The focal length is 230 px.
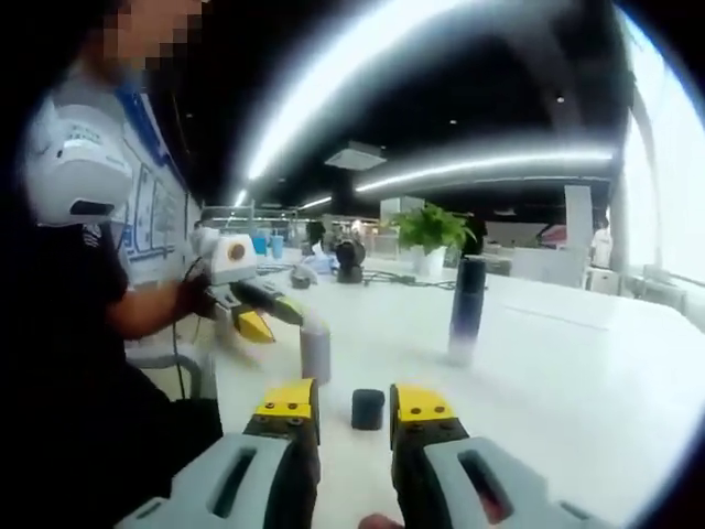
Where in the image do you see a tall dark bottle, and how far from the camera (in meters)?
[466,308], 0.237 meters

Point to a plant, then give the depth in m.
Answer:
[430,234], 0.958 m

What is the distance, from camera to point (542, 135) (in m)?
2.12

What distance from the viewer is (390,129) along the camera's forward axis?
2990 mm

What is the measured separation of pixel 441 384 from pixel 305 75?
2.79 metres

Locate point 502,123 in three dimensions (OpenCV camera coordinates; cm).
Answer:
(185.8, -196.5, 225.1)

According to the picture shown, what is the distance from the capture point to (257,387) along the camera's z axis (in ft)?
0.62

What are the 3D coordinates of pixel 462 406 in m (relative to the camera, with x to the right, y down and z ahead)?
(0.088, 0.121, 0.171)

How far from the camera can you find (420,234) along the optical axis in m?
0.97

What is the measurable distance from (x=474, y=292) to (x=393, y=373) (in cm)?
12.3

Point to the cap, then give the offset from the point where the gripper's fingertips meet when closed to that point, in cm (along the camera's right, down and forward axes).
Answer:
(367,409), offset (-0.9, 4.5, 2.1)

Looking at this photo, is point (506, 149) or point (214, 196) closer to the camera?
point (506, 149)

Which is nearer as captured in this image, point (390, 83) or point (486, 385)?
point (486, 385)

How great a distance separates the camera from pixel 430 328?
0.37m

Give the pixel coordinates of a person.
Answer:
(66,276)

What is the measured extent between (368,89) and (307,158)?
2.19 m

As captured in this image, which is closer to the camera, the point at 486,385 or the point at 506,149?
the point at 486,385

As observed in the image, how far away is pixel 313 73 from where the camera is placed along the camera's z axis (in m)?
1.76

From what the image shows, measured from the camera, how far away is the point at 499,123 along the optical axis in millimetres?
2278

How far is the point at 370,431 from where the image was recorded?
0.15m

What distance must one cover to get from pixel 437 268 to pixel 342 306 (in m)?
0.68
